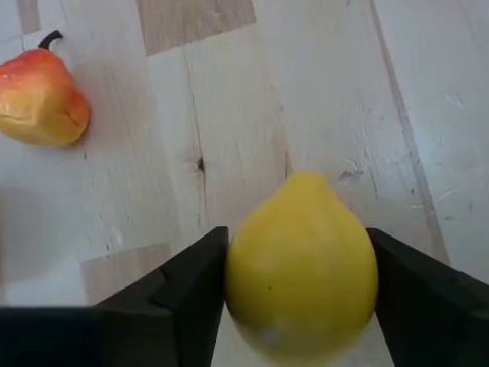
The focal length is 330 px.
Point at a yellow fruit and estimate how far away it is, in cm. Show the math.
Pixel: (301, 266)
Opposite edges: (247, 217), (356, 338)
Size in the image = √((356 - 247)² + (338 - 217)²) = 163 px
Real size ≈ 4.1 cm
Depth = focal length · real size / size in the image = 330 · 4.1 / 163 = 8.3 cm
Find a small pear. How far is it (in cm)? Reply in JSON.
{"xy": [34, 101], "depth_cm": 11.0}
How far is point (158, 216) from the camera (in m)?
0.126
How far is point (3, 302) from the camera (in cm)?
13.2
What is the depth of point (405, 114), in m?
0.117
